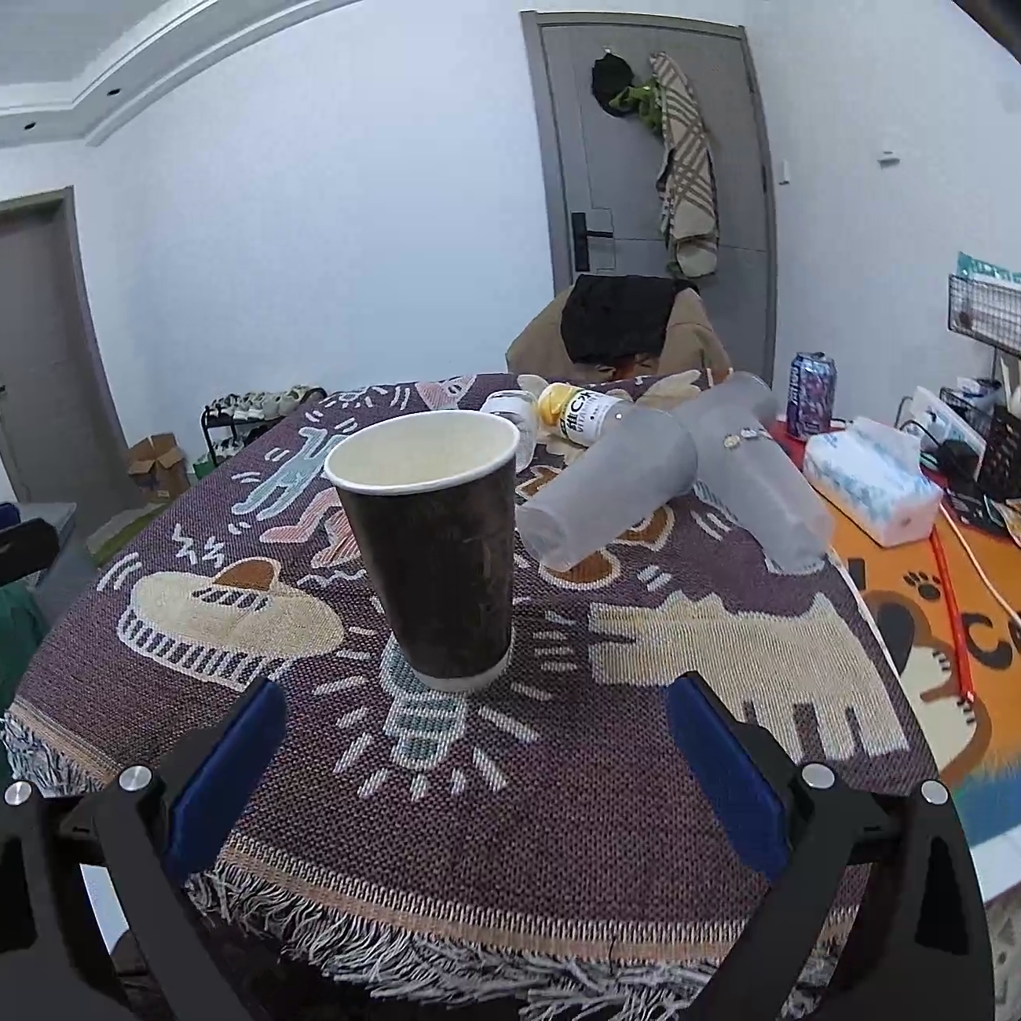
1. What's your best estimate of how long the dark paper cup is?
13.5cm
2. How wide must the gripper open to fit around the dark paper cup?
6.8cm
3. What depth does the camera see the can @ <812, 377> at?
45.9cm
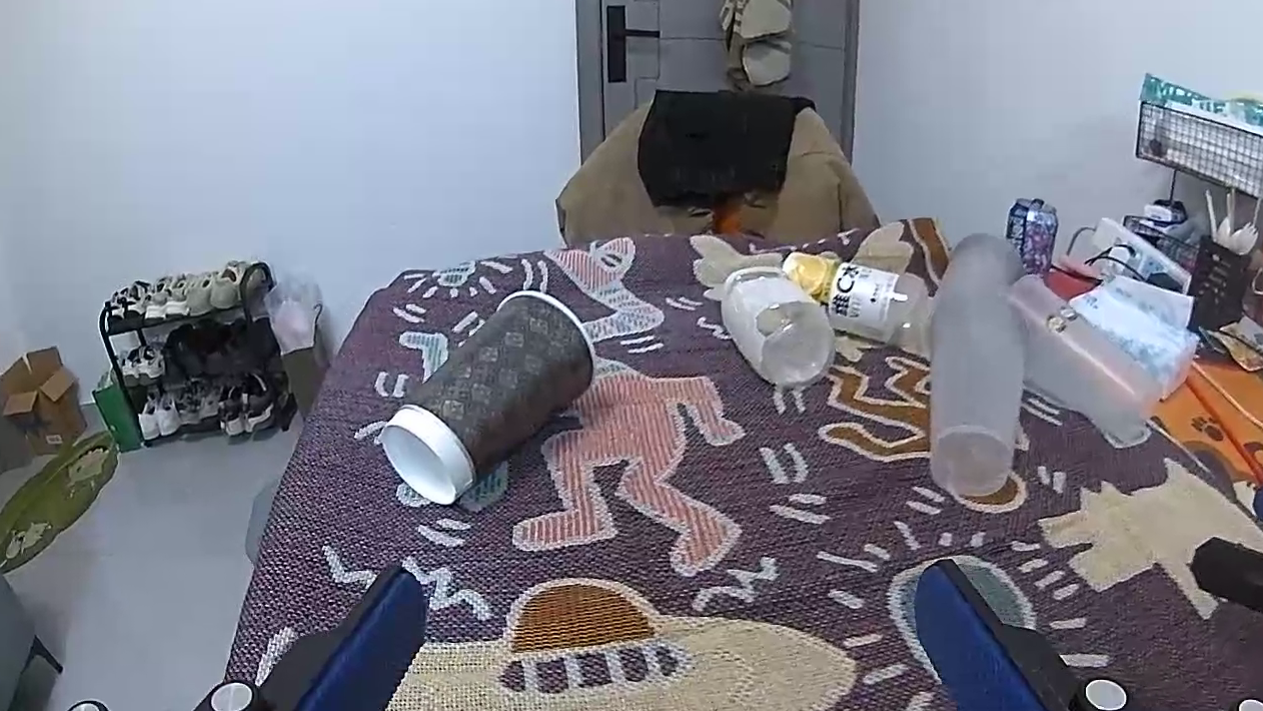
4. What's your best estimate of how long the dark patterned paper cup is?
15.3cm
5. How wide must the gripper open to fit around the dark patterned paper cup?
6.9cm
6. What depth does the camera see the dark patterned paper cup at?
37.0cm
